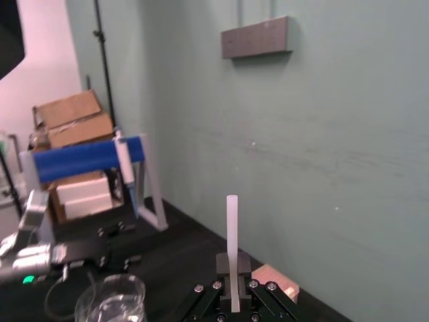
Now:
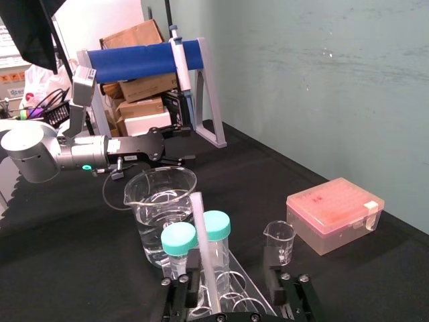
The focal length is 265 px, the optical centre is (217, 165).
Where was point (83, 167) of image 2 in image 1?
[24, 281]
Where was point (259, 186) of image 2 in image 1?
[199, 273]
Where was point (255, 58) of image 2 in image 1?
[191, 137]
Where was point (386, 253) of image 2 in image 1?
out of view
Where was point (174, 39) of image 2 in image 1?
[118, 139]
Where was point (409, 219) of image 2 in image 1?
[327, 281]
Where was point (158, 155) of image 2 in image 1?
[105, 259]
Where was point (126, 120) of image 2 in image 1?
[58, 188]
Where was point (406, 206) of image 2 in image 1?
[323, 271]
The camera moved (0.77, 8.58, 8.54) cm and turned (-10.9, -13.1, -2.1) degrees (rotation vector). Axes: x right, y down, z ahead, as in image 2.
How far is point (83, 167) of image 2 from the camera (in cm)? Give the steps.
Match in image 1: (24, 281)
Lens distortion: small
Without the rotation = (24, 281) rotated by (10.9, 13.1, 2.1) degrees = (110, 210)
Parallax in y = 210 - 167 = 43 px
Pixels from centre = 210 - 165 = 45 px
Depth = (focal length * move down - pixels from centre * move ahead) / parallax = (265 * 8.58 - 45 * 8.54) / 43 = (2273.7 - 384.3) / 43 = 1889.4 / 43 = 43.9 cm
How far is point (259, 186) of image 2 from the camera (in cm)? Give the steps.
Match in image 1: (199, 273)
Lens distortion: small
Without the rotation = (199, 273) rotated by (10.9, 13.1, 2.1) degrees = (257, 219)
Parallax in y = 219 - 186 = 33 px
Pixels from centre = 219 - 165 = 54 px
Depth = (focal length * move down - pixels from centre * move ahead) / parallax = (265 * 8.58 - 54 * 8.54) / 33 = (2273.7 - 461.16) / 33 = 1812.54 / 33 = 54.9 cm
